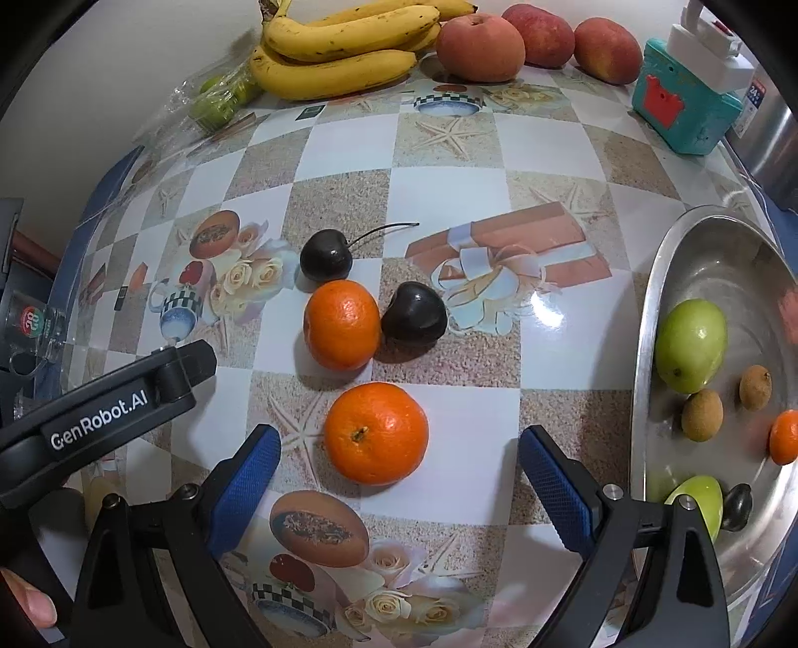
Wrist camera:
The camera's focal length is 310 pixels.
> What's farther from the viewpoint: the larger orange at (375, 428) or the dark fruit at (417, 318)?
That's the dark fruit.
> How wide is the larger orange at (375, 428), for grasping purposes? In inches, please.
That'd be about 1.5 inches.
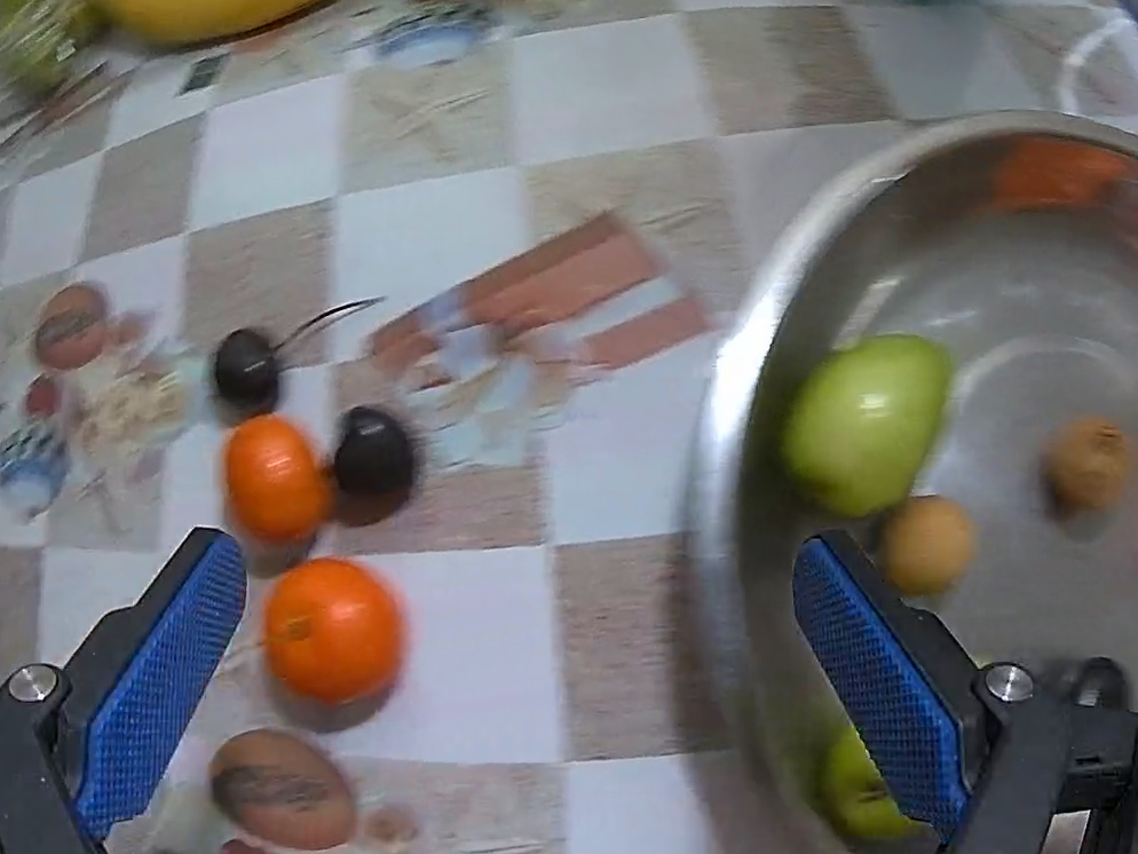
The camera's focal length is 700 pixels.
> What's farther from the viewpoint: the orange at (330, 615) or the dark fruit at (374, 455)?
That's the dark fruit.
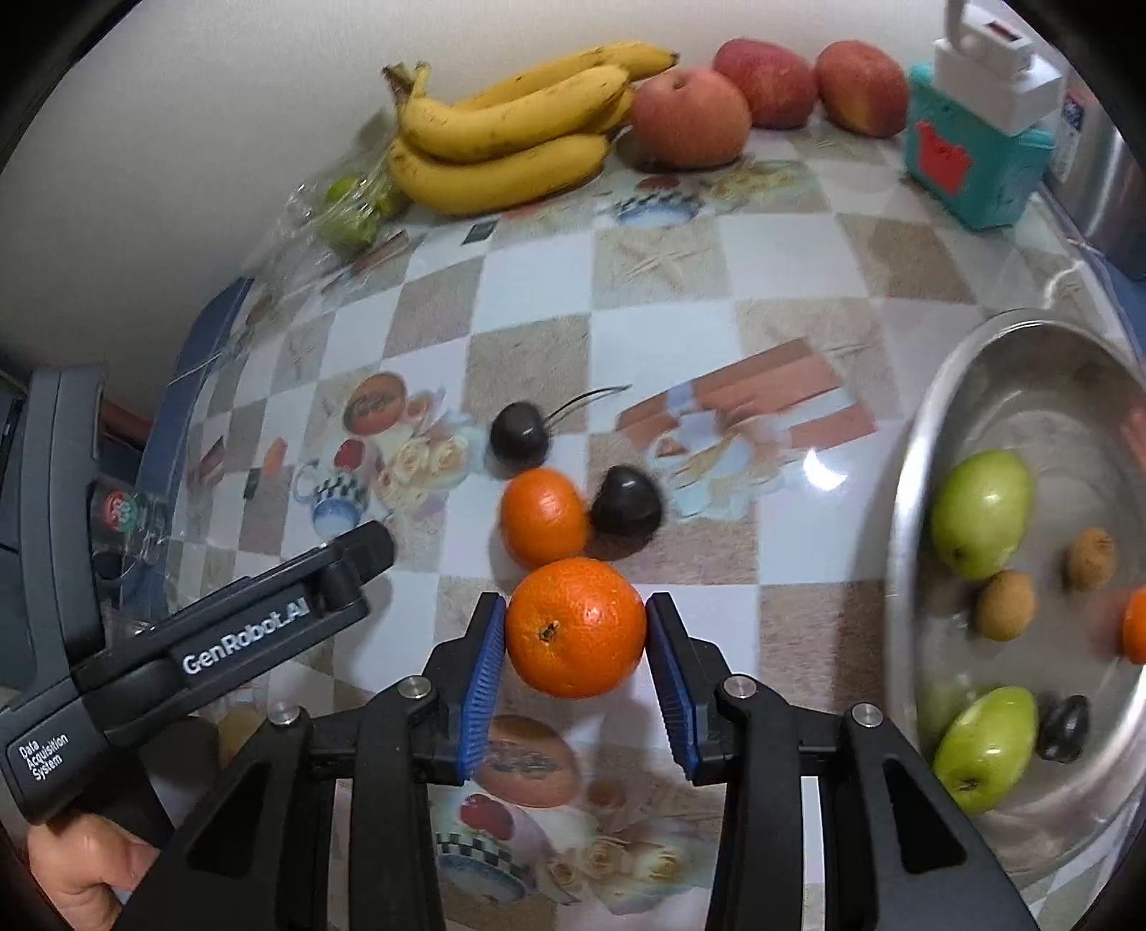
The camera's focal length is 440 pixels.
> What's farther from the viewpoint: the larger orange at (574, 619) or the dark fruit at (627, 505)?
That's the dark fruit.
